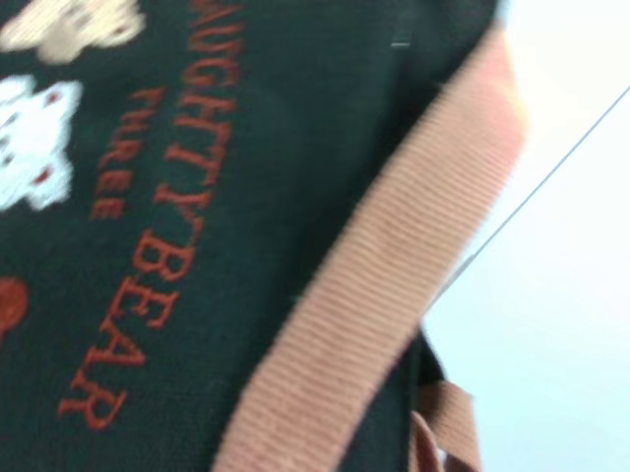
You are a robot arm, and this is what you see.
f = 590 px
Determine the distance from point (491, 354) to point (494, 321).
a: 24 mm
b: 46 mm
a
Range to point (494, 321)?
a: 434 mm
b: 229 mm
a
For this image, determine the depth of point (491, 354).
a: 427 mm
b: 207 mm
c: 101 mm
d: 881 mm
a
